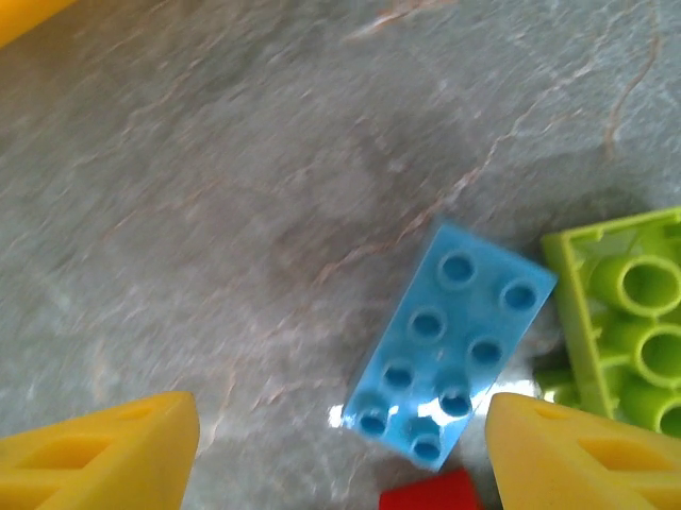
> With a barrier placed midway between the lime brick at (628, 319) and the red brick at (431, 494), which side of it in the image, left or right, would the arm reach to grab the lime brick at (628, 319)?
right
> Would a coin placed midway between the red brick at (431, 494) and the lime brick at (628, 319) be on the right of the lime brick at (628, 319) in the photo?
no
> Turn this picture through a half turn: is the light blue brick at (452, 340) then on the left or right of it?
left
